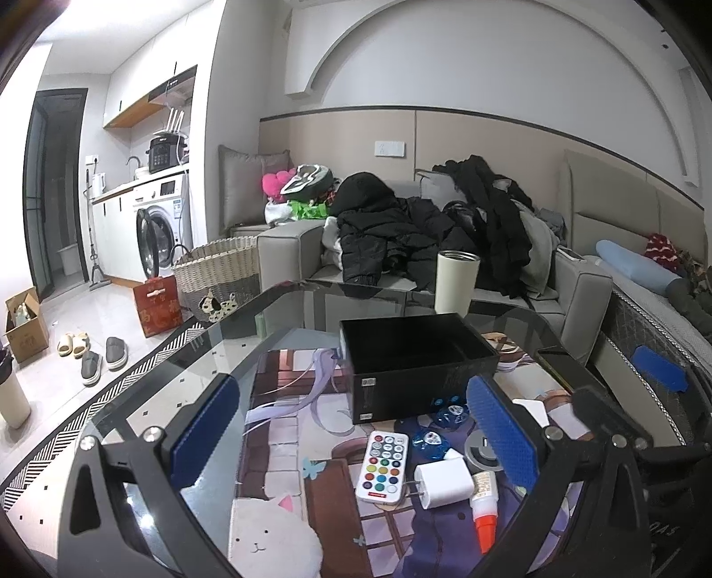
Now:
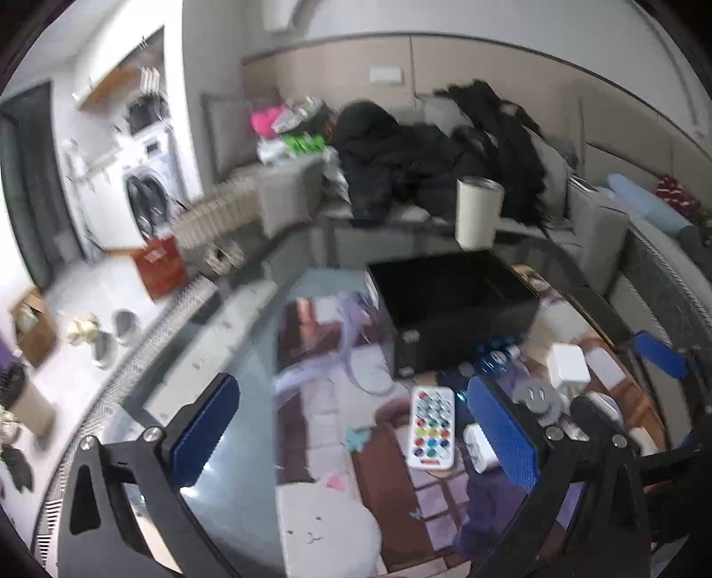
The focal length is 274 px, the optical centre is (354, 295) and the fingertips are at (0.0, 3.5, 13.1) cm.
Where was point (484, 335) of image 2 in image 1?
[442, 388]
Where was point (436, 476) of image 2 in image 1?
[382, 508]
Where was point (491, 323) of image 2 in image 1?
[449, 378]
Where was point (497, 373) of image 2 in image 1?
[453, 424]
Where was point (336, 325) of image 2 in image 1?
[308, 373]
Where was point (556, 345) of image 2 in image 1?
[518, 400]
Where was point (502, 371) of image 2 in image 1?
[458, 422]
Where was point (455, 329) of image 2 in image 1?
[410, 379]
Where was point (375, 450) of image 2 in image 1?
[328, 479]
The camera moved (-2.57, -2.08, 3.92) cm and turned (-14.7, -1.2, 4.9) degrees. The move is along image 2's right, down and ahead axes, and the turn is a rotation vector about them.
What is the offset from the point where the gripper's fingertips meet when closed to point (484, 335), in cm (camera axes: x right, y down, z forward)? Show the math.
Same point in image 1: (442, 388)
Lens distortion: too large to triangulate
Depth ≈ 24.9 cm
Right of the camera ≈ 13.0 cm
Down from the camera ≈ 3.9 cm
From the fingertips = (right, down, depth) − fingertips = (13.0, 3.9, 24.9) − (0.0, 3.5, 13.1) = (13.0, 0.4, 11.8) cm
Would closing now pinch that exact spot? no
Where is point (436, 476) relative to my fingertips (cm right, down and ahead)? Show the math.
Same point in image 1: (382, 508)
Lens distortion: too large to triangulate
Depth ≈ 18.4 cm
Right of the camera ≈ 6.9 cm
Down from the camera ≈ 15.0 cm
From the fingertips = (right, down, depth) − fingertips = (6.9, 15.0, 18.4) − (0.0, 3.5, 13.1) = (6.9, 11.5, 5.3) cm
Would closing now pinch that exact spot? no
